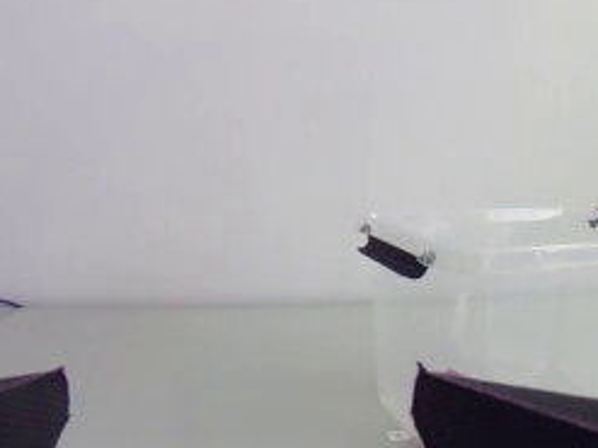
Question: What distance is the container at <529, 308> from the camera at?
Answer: about 373 mm

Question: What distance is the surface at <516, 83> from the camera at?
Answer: about 800 mm

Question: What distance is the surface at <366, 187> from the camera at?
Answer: about 800 mm

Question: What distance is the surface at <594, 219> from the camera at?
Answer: about 540 mm

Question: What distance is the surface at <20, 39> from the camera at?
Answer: about 704 mm

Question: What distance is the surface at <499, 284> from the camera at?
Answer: about 358 mm

